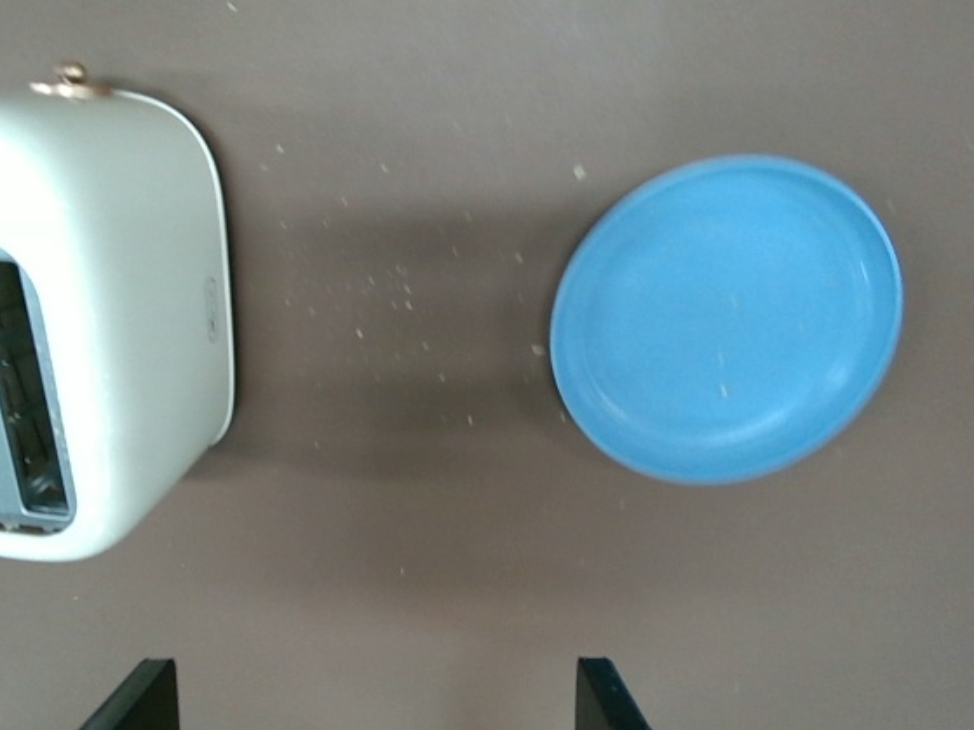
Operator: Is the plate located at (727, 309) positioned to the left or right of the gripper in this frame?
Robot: right
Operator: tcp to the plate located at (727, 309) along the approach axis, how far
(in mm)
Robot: approximately 258 mm
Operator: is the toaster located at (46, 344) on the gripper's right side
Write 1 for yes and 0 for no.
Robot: 0
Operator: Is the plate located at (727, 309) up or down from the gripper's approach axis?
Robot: up
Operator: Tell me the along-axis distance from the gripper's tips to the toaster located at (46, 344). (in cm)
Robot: approximately 14 cm
